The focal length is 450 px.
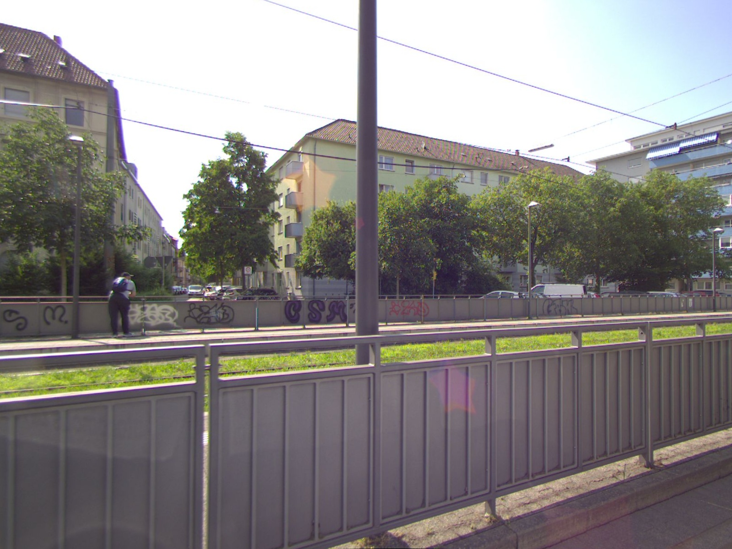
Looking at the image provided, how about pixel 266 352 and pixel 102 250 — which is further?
pixel 102 250

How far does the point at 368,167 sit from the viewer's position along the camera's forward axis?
90.7 inches

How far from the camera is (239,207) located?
4098 cm

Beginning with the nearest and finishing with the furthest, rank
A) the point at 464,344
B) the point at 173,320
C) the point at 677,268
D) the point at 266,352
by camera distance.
1. the point at 266,352
2. the point at 464,344
3. the point at 173,320
4. the point at 677,268

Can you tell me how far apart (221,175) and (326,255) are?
1809 centimetres

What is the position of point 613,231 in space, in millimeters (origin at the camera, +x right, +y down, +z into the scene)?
(20430, -3396, 35857)

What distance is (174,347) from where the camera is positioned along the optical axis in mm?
10033

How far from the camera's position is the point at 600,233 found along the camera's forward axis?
34615mm

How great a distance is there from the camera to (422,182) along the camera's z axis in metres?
30.8

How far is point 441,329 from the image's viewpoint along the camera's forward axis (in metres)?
13.2

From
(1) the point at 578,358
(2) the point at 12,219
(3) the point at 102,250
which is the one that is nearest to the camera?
(1) the point at 578,358

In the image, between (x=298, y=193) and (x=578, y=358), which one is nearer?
(x=578, y=358)

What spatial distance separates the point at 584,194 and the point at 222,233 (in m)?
32.6

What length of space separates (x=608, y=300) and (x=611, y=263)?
23410mm

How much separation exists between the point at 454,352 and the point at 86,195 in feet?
52.6

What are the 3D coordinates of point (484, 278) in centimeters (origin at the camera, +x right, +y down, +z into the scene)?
(866, 31, 3224)

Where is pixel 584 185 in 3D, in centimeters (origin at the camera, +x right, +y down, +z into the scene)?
(1958, -762, 3898)

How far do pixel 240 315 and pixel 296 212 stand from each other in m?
32.2

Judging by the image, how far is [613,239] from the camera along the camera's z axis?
1518 inches

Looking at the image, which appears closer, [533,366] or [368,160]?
[368,160]

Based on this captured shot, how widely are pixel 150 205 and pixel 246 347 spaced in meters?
81.2

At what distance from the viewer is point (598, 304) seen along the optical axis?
2013 cm

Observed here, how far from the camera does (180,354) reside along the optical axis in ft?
33.1
